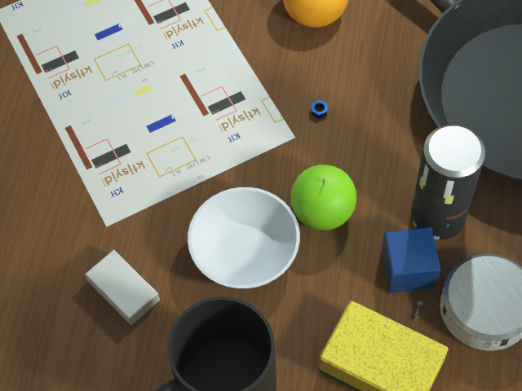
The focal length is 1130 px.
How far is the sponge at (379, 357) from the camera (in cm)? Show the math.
True size ≈ 9.7 cm
Edge pixels: (332, 334), (432, 383)
Size in the image = √((432 − 332)² + (383 − 334)²) = 111 px
Depth = focal length × true size ÷ size in the image = 1130 × 9.7 ÷ 111 = 98.7 cm
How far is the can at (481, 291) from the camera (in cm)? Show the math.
True size ≈ 8.7 cm
Edge pixels: (481, 254), (481, 349)
Size in the image = 349 − 254 = 95 px
Depth = focal length × true size ÷ size in the image = 1130 × 8.7 ÷ 95 = 103.5 cm
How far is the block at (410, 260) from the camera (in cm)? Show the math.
True size ≈ 5.8 cm
Edge pixels: (407, 230), (414, 290)
Size in the image = √((414 − 407)² + (290 − 230)²) = 60 px
Depth = focal length × true size ÷ size in the image = 1130 × 5.8 ÷ 60 = 109.2 cm
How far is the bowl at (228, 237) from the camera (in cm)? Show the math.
True size ≈ 10.5 cm
Edge pixels: (188, 237), (299, 237)
Size in the image = 299 − 188 = 111 px
Depth = focal length × true size ÷ size in the image = 1130 × 10.5 ÷ 111 = 106.9 cm
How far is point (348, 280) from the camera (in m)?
1.070
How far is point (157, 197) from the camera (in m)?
1.116
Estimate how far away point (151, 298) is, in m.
1.047
